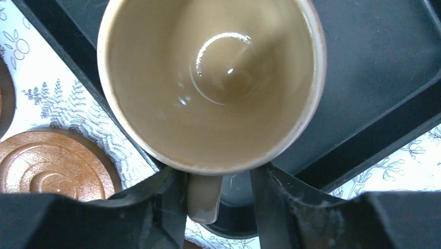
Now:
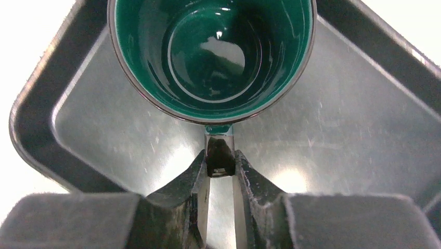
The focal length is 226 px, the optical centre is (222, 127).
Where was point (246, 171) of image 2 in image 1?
on the gripper
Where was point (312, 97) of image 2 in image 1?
out of view
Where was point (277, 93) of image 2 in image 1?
moved
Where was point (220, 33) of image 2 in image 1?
out of view
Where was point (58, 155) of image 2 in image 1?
out of view
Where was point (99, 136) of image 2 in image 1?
out of view
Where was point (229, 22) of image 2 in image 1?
out of view
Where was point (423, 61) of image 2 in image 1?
out of view
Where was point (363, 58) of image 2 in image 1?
out of view
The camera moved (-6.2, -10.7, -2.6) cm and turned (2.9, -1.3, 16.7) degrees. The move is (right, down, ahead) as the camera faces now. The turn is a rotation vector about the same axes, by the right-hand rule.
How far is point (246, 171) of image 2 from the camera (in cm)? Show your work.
Same point in image 1: it moves with the camera, so can't triangulate
Depth ≈ 10.1 cm
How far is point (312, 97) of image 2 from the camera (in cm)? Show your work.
Same point in image 1: out of view, so can't triangulate
Depth ≈ 18.4 cm
